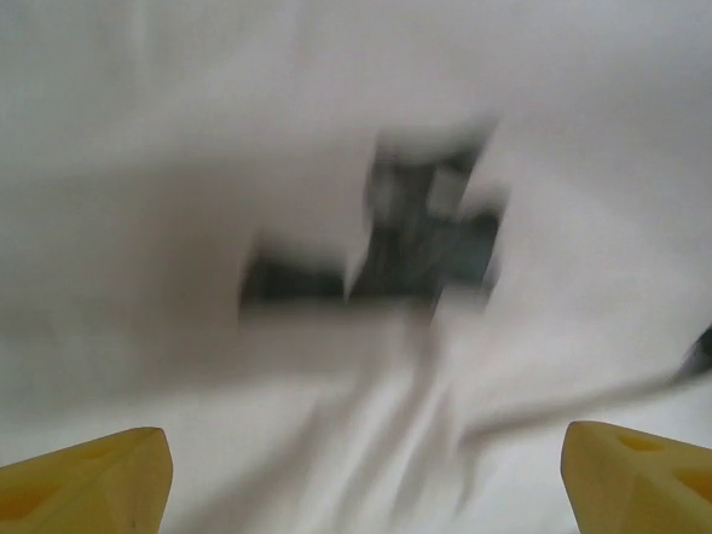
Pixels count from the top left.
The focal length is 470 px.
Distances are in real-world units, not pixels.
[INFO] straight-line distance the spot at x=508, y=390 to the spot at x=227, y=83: 175 millimetres
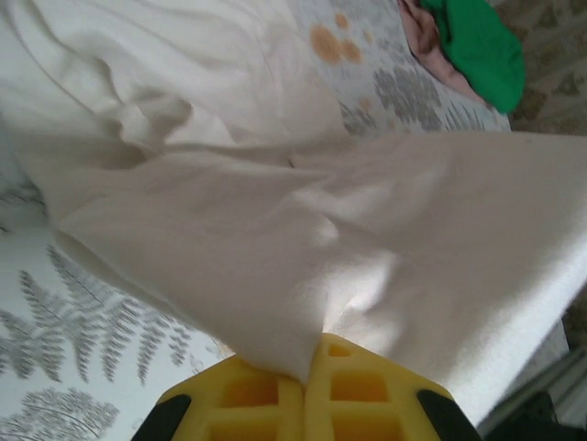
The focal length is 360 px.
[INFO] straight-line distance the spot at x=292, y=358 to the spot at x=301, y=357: 2 millimetres
